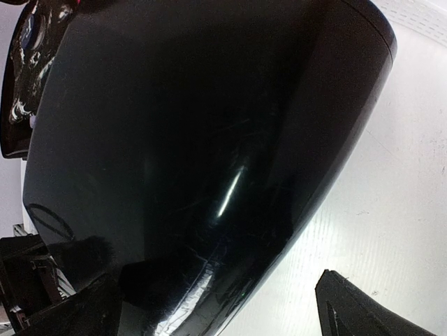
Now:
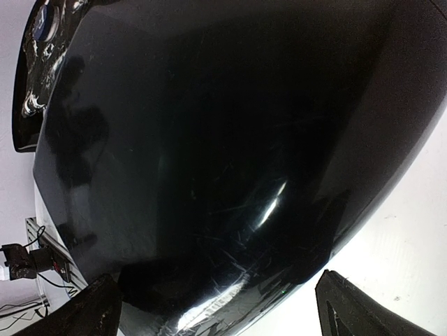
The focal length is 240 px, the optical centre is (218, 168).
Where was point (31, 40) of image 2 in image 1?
[18, 48]
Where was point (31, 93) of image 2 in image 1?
[18, 100]
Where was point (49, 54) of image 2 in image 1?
[35, 62]
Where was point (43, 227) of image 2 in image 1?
[31, 235]
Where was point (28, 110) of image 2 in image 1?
[16, 117]
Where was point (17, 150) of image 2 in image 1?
[4, 156]
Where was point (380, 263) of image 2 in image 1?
[356, 258]
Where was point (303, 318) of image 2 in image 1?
[283, 315]
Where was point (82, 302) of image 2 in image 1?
on the gripper
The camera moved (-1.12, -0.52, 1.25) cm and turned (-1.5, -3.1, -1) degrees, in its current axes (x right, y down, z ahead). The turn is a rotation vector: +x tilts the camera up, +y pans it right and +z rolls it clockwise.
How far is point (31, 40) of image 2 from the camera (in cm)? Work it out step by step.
In image 1: (18, 48)
Lens distortion: too large to triangulate
Depth by eye ≈ 33.0 cm
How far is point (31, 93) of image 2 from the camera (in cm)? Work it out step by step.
In image 1: (18, 100)
Lens distortion: too large to triangulate
Depth by eye ≈ 31.7 cm
